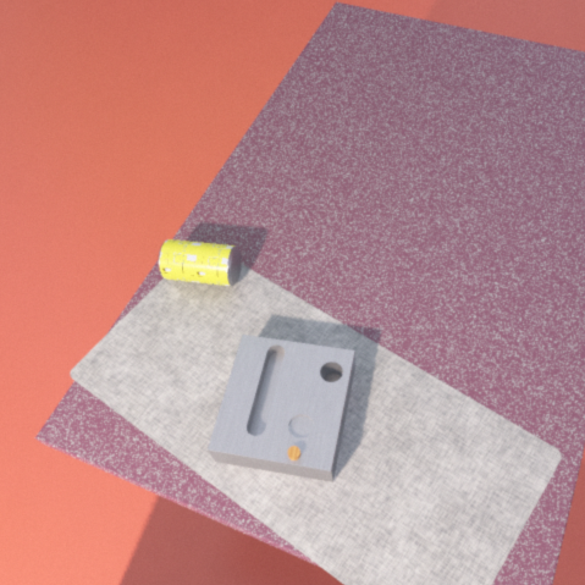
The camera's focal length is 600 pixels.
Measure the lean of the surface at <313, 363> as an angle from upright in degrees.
90

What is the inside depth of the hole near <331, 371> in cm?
4

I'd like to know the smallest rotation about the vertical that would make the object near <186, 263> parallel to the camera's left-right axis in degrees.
11

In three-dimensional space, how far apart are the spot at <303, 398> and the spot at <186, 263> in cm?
31

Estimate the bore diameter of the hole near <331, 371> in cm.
3

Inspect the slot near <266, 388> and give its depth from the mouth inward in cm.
2

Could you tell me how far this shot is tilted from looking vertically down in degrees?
35

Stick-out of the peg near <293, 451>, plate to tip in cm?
1

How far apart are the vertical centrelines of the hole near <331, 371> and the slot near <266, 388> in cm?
10

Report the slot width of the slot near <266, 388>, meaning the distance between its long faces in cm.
3

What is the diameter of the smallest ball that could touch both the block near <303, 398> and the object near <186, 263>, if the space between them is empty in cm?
11

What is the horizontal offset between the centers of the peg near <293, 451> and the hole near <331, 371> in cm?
13

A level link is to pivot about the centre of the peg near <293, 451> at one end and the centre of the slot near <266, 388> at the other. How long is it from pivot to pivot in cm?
11

